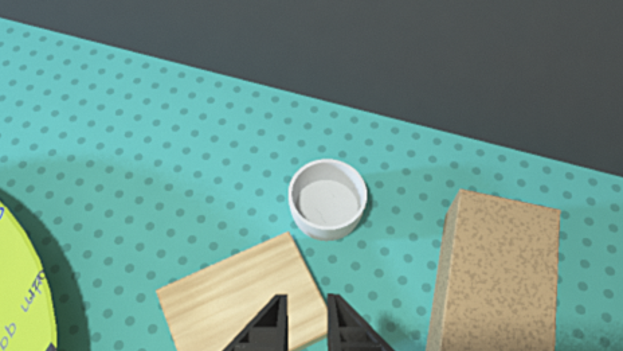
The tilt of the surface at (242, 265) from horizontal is 0 degrees.
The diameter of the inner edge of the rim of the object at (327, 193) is 4 centimetres.
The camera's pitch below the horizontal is 62 degrees.
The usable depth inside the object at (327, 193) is 2 centimetres.
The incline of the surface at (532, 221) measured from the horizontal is 0 degrees.
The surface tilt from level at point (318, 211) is 0 degrees.
